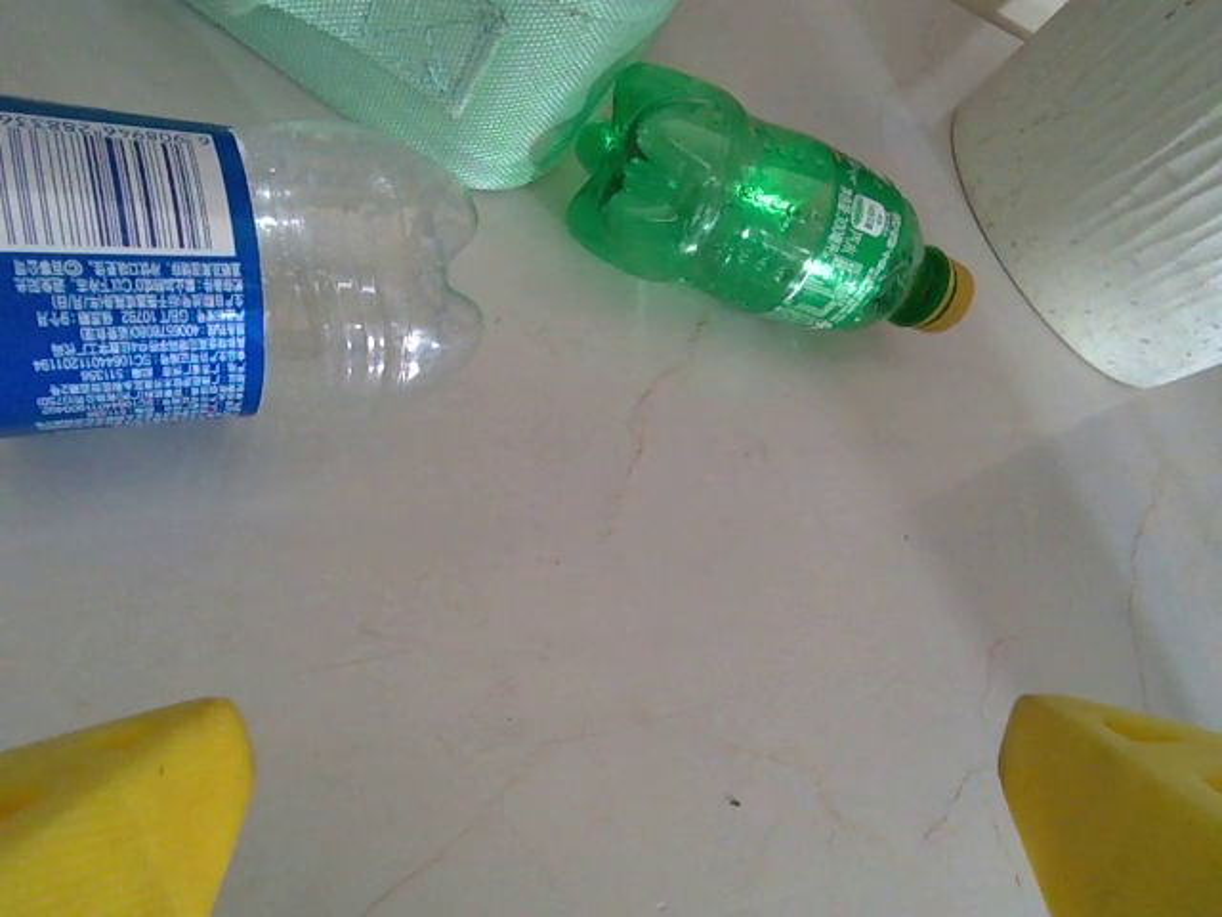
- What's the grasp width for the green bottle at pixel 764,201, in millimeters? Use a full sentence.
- To fit around the green bottle at pixel 764,201, the fingers should spread 57 millimeters.
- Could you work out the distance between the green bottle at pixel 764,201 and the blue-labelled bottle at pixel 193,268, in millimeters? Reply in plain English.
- Straight-line distance, the green bottle at pixel 764,201 to the blue-labelled bottle at pixel 193,268: 160 millimeters.
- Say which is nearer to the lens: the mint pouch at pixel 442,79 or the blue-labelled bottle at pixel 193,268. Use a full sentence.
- Of the mint pouch at pixel 442,79 and the blue-labelled bottle at pixel 193,268, the camera is closer to the blue-labelled bottle.
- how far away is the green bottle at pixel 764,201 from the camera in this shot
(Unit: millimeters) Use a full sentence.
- The estimated depth of the green bottle at pixel 764,201 from the camera is 224 millimeters.
